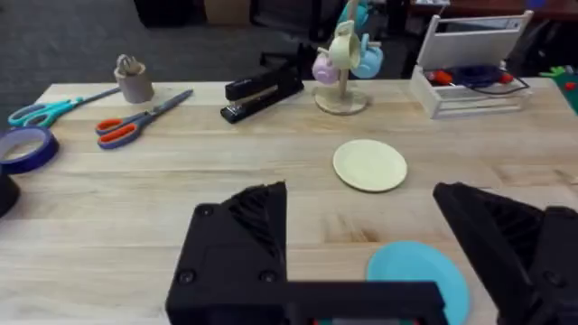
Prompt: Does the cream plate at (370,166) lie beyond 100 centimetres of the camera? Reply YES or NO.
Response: NO.

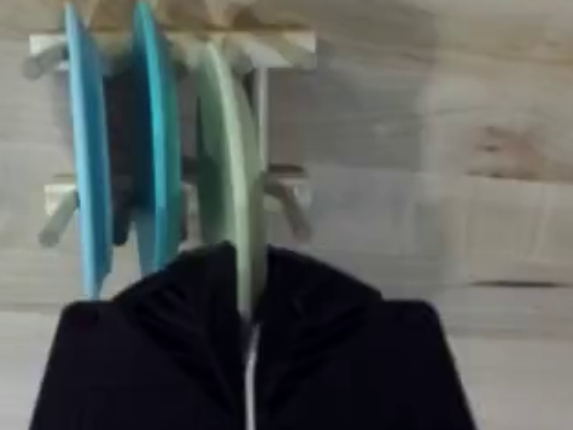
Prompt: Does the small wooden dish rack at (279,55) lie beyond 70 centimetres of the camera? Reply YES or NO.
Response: NO.

